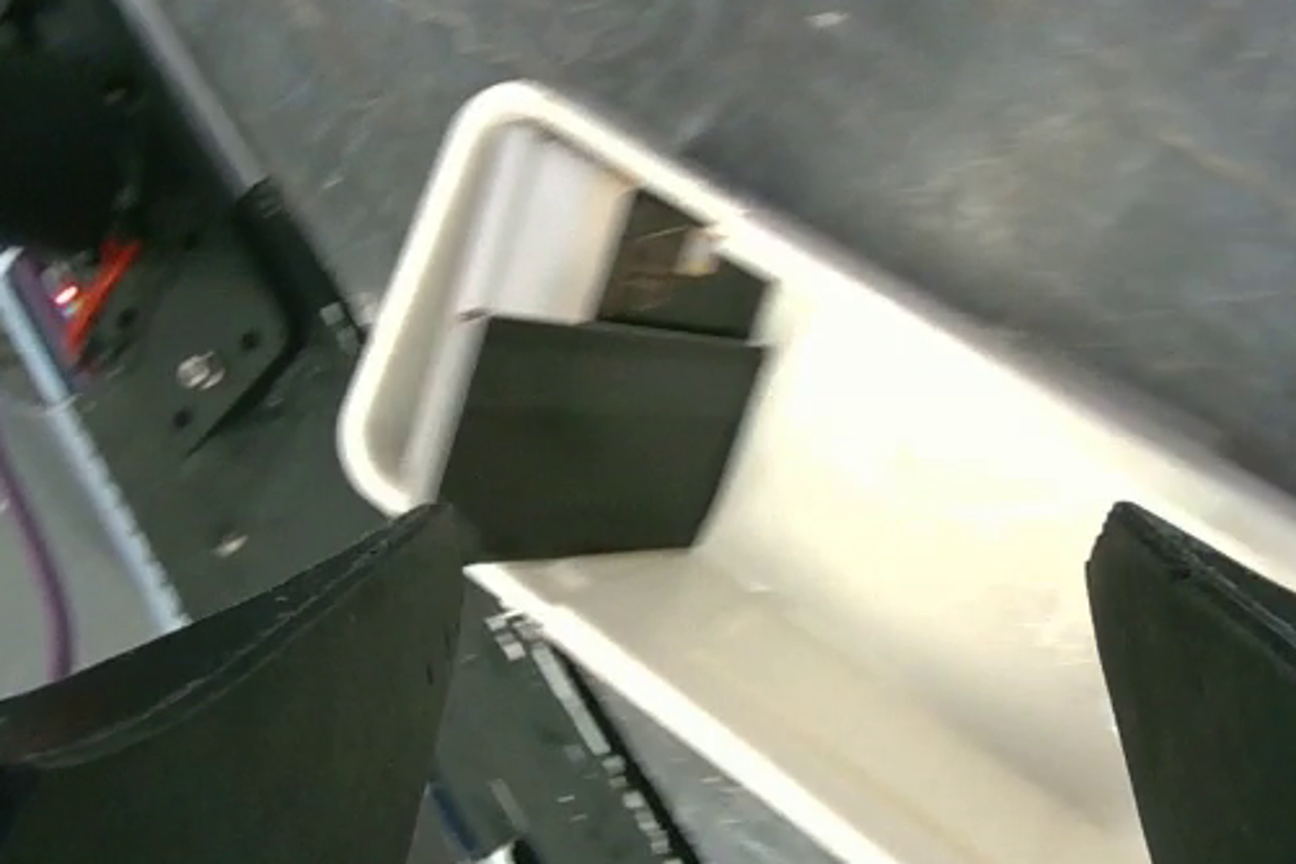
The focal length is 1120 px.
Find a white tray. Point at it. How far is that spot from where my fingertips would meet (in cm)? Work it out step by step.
Where the fingertips would meet: pixel (774, 525), depth ≈ 15.0 cm
White tray: pixel (857, 648), depth ≈ 26.8 cm
Forward = object depth - fingertip depth = 26.8 - 15.0 = 11.8 cm
Right of the fingertips ≈ 1.9 cm
Down from the fingertips ≈ 4.3 cm
Straight-line distance = √(forward² + right² + down²) = √(11.8² + 1.9² + 4.3²) = 12.7 cm
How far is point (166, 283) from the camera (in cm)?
35.0
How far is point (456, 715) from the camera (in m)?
0.33
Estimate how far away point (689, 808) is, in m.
0.29
